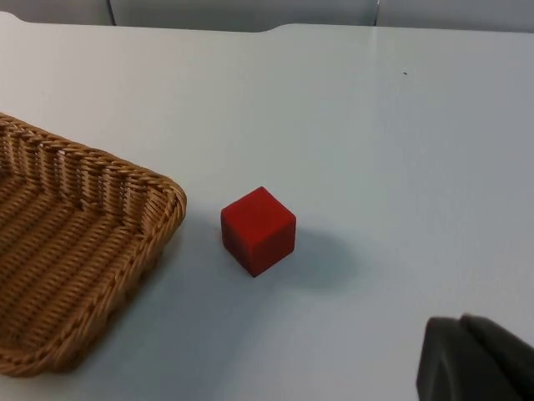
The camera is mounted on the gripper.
Can you estimate how wide the cube actually is (centimetres)? Round it. Spell it out.
Answer:
Seven centimetres
What's the depth of the cube in this frame (centimetres)? Round it. Spell it out.
Answer:
Forty-four centimetres
